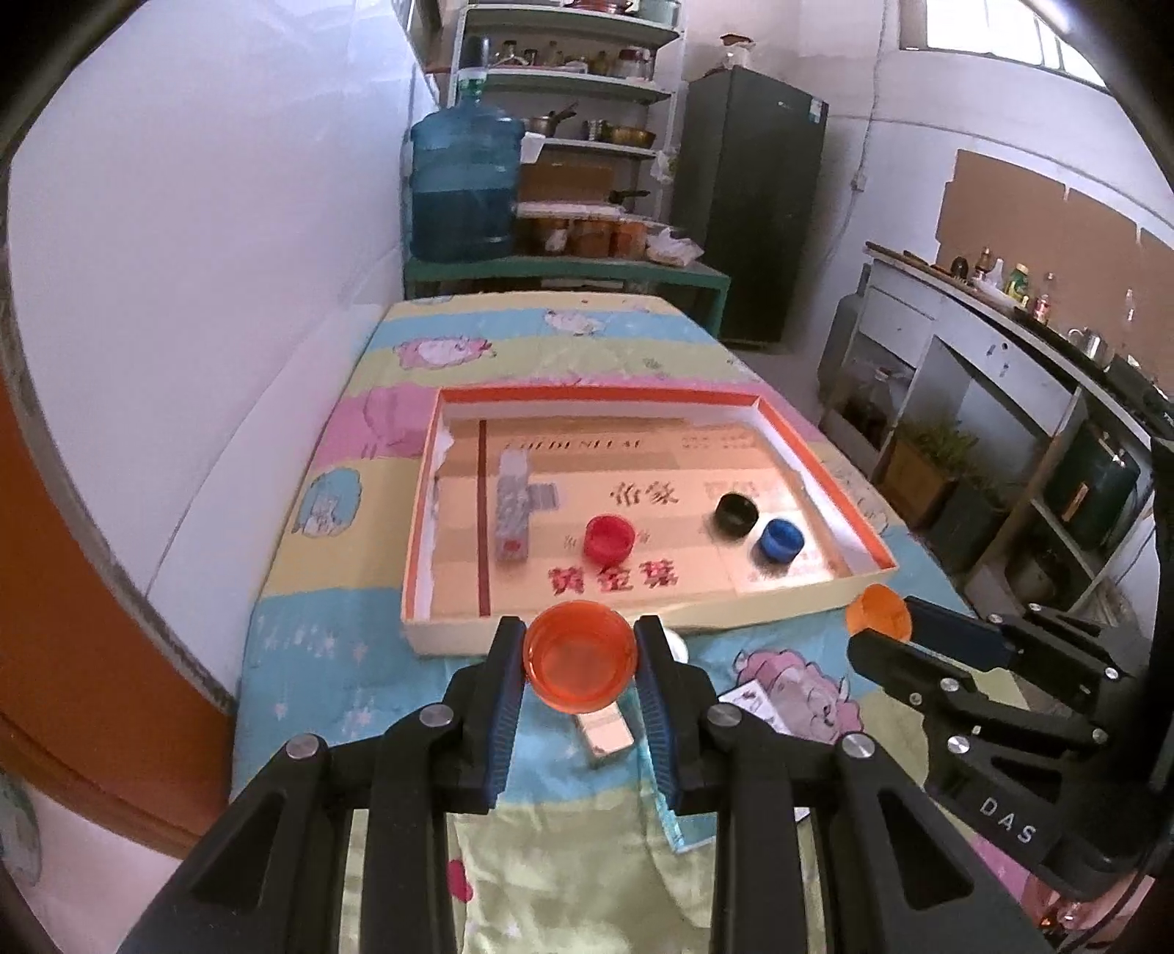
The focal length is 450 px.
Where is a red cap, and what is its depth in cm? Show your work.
Position in the image: (609, 538)
Edges: (584, 536), (633, 547)
Size in the image = sqrt((633 - 584)^2 + (547 - 536)^2) = 50 px
True size ≈ 3.0 cm
Depth = focal length * true size / size in the image = 450 * 3.0 / 50 = 27.0 cm
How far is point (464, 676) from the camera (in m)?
0.095
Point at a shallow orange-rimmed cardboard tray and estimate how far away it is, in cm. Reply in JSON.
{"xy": [646, 455], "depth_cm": 35.5}
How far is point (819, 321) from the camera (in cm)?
198.5
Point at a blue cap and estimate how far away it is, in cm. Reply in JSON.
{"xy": [780, 541], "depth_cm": 29.0}
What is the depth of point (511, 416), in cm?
37.9
